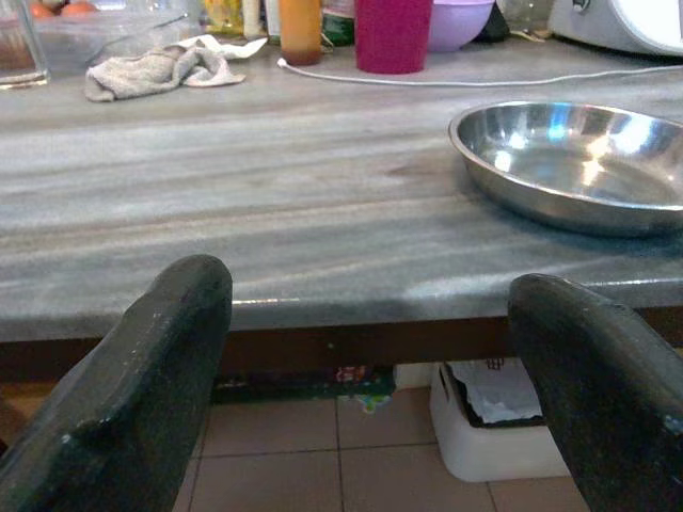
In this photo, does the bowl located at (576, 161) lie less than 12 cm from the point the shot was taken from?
no

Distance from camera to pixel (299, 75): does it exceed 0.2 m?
yes

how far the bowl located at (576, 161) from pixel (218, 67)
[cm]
36.5 cm

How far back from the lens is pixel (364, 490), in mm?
832 mm

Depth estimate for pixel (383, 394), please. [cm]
97.4 cm

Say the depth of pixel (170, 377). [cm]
6.7 cm

